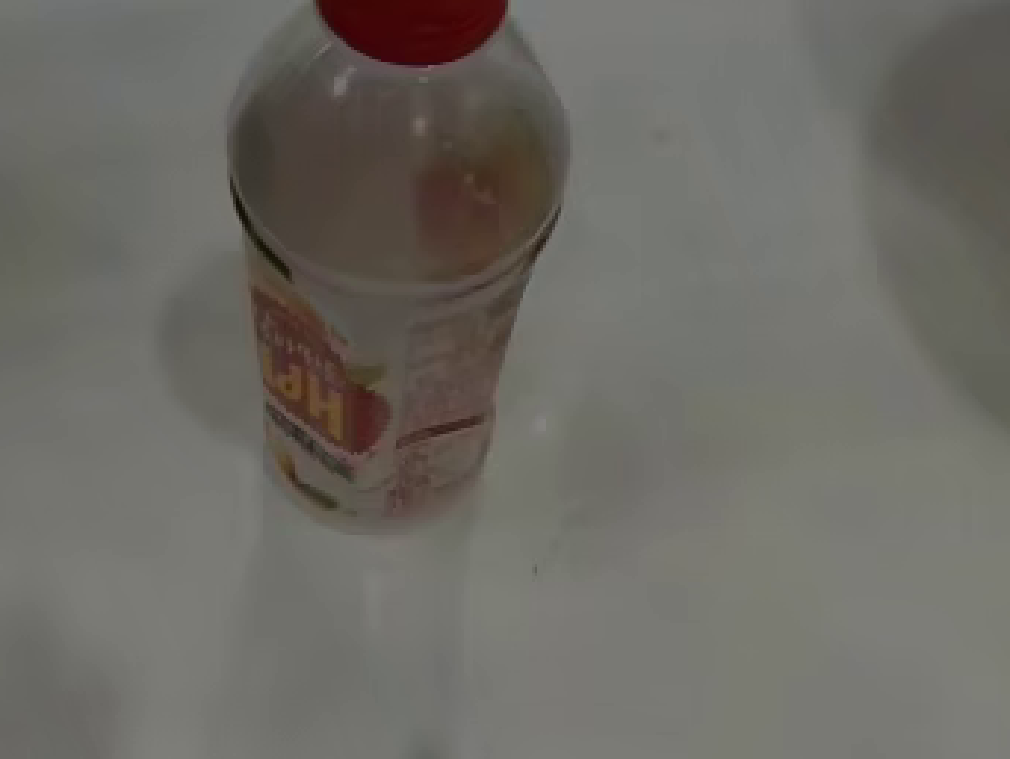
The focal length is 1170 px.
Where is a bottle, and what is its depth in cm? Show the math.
Pixel: (394, 234)
Edge pixels: (230, 192), (567, 147)
Apparent span = √((567 − 230)² + (192 − 147)²) = 340 px
True span ≈ 6.5 cm
Distance from the camera = focal length × true span / apparent span = 1170 × 6.5 / 340 = 22.4 cm
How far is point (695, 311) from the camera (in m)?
0.390
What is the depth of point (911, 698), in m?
0.349
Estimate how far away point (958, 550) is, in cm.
36.8
